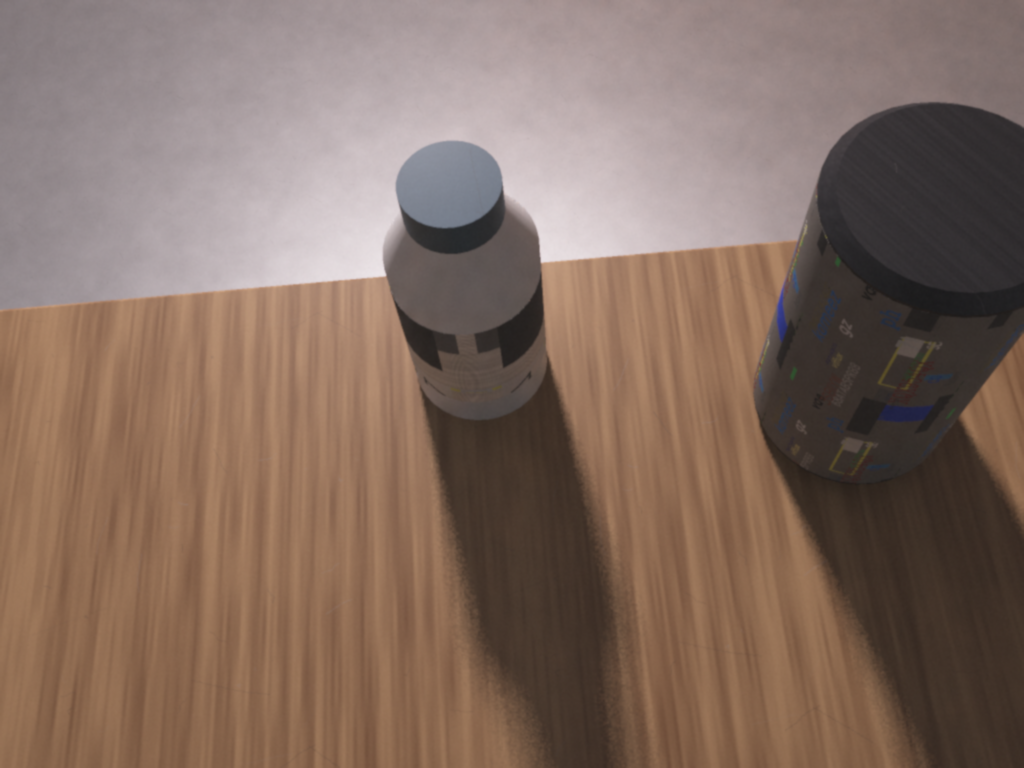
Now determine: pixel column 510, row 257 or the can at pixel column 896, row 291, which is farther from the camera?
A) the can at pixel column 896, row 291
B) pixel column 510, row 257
B
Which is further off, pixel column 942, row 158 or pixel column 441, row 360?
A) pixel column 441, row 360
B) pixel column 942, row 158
A
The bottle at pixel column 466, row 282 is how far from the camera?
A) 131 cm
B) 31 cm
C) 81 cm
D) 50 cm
B
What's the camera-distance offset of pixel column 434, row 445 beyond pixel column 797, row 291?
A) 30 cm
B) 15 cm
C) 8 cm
C
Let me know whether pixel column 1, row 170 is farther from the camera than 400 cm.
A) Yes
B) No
B
